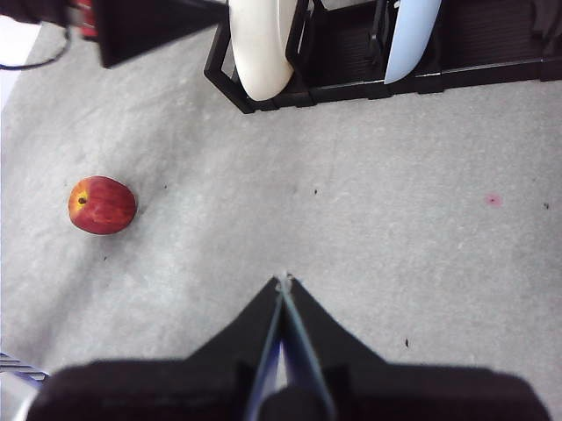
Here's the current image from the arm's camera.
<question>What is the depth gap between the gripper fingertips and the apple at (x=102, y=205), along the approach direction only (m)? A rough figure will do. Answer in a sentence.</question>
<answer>Ignoring sideways offset, the apple at (x=102, y=205) is ahead of the fingertips along the gripper's pointing direction by 0.33 metres.</answer>
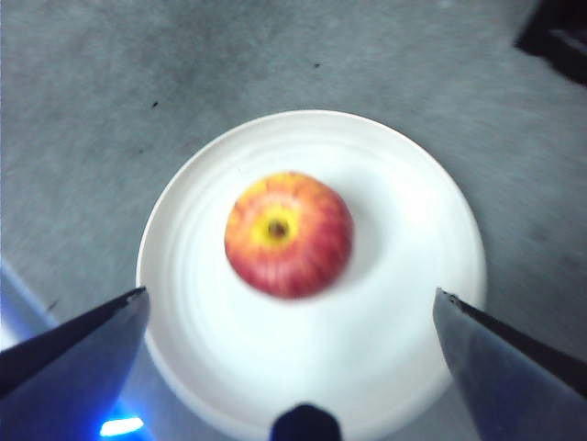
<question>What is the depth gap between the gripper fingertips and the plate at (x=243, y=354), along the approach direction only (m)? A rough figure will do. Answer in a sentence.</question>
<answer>Ignoring sideways offset, the plate at (x=243, y=354) is ahead of the fingertips along the gripper's pointing direction by 0.09 metres.</answer>
